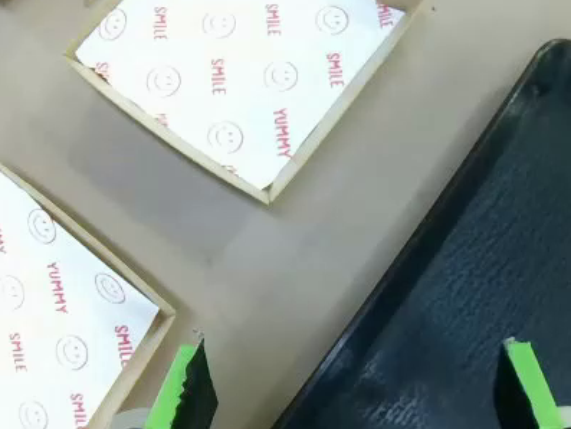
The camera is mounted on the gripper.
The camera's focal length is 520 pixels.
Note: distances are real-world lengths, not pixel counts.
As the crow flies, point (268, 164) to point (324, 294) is 2.7 inches.
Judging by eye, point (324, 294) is 9.9 inches from the camera.
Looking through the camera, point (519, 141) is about 10.2 inches away.
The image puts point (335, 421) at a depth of 9.2 inches.
